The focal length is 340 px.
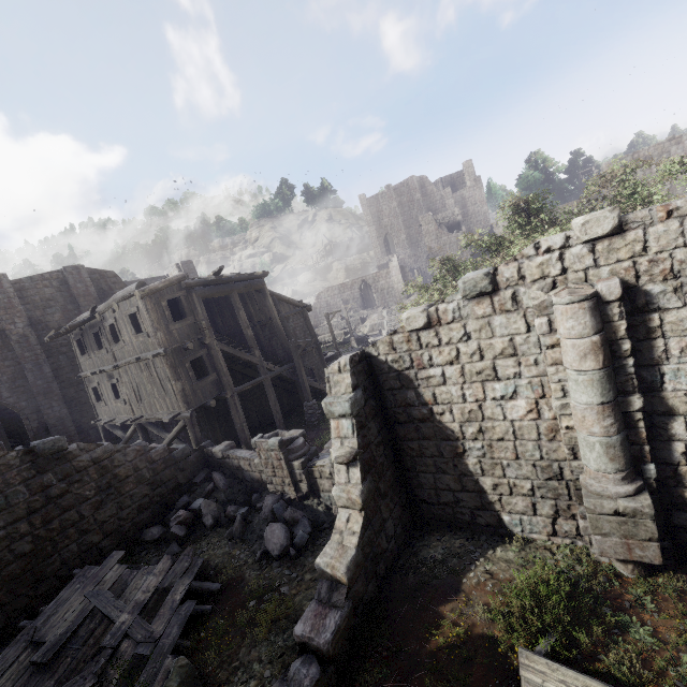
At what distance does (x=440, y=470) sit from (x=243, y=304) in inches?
628

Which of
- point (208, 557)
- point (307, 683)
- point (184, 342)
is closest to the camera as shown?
point (307, 683)

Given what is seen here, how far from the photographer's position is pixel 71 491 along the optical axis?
10859 mm

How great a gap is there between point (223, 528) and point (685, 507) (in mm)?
12184

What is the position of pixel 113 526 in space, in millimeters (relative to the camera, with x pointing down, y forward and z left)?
(6169, 11578, 7761)

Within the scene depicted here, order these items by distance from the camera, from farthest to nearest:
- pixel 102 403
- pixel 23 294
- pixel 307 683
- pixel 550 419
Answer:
pixel 23 294 → pixel 102 403 → pixel 550 419 → pixel 307 683

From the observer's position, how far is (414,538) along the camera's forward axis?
30.2 ft

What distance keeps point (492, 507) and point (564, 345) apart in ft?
14.8

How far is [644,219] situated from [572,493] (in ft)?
17.9

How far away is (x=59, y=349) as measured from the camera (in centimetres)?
2422

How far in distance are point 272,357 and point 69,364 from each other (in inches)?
598

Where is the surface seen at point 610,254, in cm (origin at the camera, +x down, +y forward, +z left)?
(-151, 587, -456)

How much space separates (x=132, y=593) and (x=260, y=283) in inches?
565

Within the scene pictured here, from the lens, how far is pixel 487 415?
25.4ft

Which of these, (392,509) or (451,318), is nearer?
(451,318)

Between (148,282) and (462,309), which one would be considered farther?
(148,282)

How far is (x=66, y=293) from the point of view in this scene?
81.1 ft

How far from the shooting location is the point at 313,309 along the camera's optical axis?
4916 centimetres

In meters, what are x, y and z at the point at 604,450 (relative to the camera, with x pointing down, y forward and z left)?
(1.91, 6.15, -4.68)

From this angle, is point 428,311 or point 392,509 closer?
point 428,311

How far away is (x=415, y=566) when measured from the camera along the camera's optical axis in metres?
8.27

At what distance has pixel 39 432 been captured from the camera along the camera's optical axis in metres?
23.1

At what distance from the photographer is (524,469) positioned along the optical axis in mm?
7664
